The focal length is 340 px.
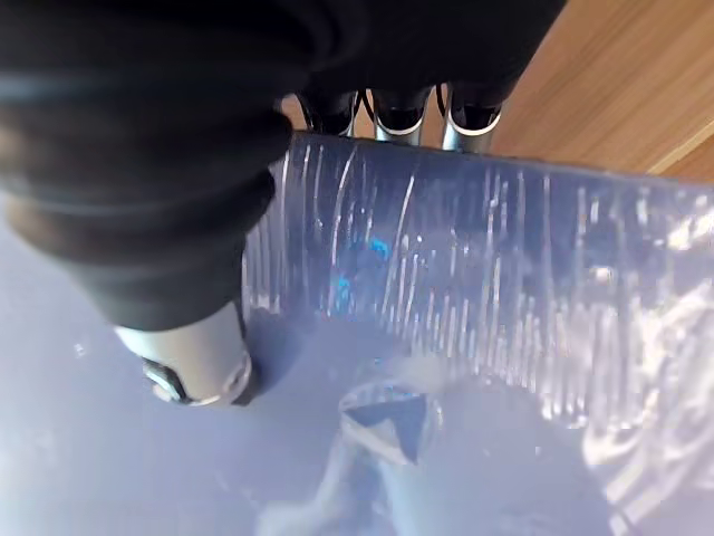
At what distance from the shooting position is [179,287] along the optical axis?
0.198ft

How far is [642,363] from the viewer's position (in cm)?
12.5

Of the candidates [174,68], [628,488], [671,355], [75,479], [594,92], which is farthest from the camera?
[594,92]

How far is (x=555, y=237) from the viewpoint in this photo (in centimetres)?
13.0

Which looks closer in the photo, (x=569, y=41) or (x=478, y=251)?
(x=478, y=251)

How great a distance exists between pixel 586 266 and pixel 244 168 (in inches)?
5.04

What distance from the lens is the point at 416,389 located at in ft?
0.465

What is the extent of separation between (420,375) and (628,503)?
0.073m

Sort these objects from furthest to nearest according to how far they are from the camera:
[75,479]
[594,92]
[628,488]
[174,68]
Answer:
[594,92] → [628,488] → [75,479] → [174,68]

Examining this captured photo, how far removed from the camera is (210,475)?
0.105 meters

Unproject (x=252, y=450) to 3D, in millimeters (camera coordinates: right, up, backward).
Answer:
(-31, -56, -112)

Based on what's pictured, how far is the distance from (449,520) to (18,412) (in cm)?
13.8

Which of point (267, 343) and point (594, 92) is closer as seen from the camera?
point (267, 343)

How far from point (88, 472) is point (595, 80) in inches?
20.15

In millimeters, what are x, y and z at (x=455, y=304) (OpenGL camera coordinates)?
(45, -10, -140)

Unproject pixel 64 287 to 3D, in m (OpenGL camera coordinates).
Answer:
(-0.098, -0.002, -0.117)

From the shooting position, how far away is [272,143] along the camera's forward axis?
0.071m

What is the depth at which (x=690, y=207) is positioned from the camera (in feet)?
0.382

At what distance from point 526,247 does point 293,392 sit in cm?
10.8

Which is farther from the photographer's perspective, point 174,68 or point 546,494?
point 546,494

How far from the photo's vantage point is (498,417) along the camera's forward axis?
135 mm

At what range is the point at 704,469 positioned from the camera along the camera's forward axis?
0.081 meters
